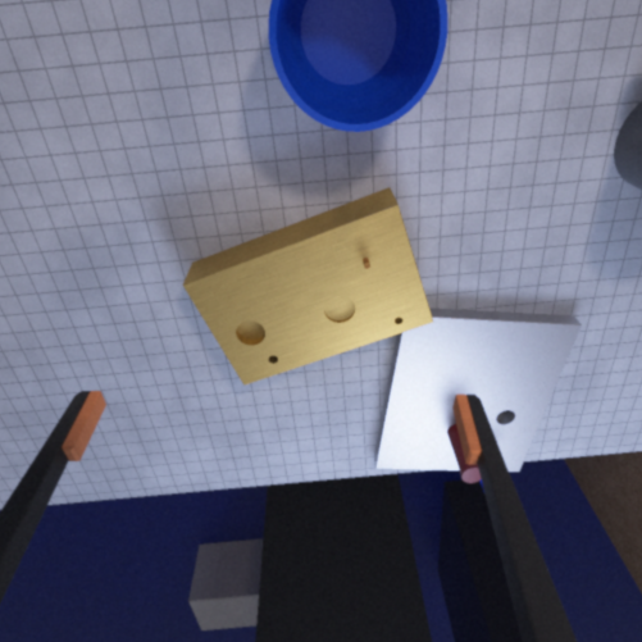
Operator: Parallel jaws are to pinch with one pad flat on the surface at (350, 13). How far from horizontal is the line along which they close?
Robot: Roughly 90 degrees.
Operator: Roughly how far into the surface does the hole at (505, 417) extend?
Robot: Roughly 1.3 centimetres.
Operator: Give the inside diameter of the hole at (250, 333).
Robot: Roughly 2.1 centimetres.
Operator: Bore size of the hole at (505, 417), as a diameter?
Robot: Roughly 1.7 centimetres.
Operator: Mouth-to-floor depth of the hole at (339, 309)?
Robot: Roughly 0.3 centimetres.
